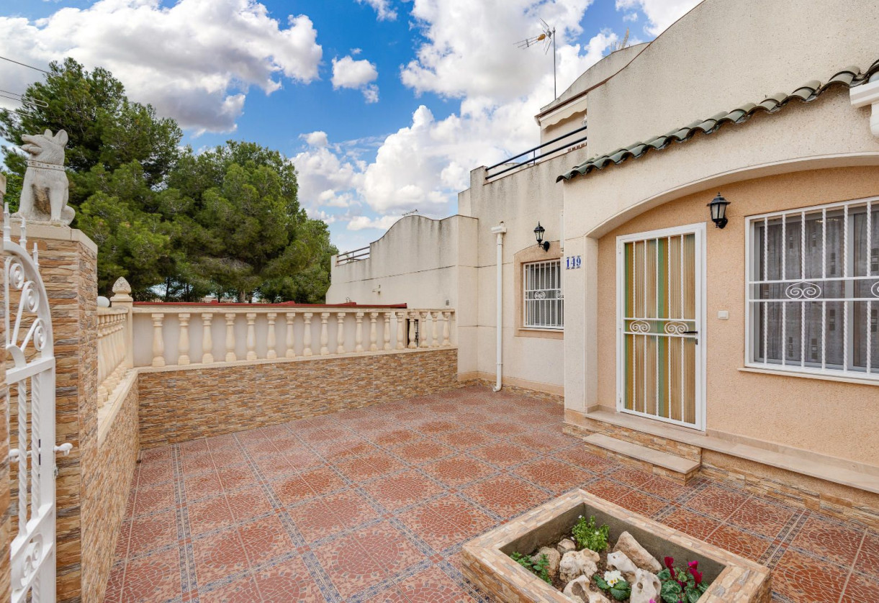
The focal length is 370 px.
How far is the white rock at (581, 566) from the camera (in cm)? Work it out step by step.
Endpoints: (560, 560), (599, 560)
Real size: about 26.5 cm
Size in pixels = 599 - 560 = 39 px
Distance = focal length * real size / size in pixels = 370 * 26.5 / 39 = 251.4 cm
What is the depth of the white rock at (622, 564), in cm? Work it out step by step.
Endpoints: (607, 554), (635, 571)
Real size: about 22.3 cm
Size in pixels = sqrt((635 - 607)^2 + (571 - 554)^2) = 33 px
Distance = focal length * real size / size in pixels = 370 * 22.3 / 33 = 250.0 cm
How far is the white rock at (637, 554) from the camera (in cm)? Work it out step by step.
Endpoints: (618, 539), (661, 568)
Real size: about 36.7 cm
Size in pixels = sqrt((661 - 618)^2 + (568 - 539)^2) = 52 px
Distance = focal length * real size / size in pixels = 370 * 36.7 / 52 = 261.1 cm
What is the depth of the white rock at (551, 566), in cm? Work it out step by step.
Endpoints: (532, 556), (555, 575)
Real size: about 21.5 cm
Size in pixels = sqrt((555 - 532)^2 + (575 - 556)^2) = 30 px
Distance = focal length * real size / size in pixels = 370 * 21.5 / 30 = 265.2 cm
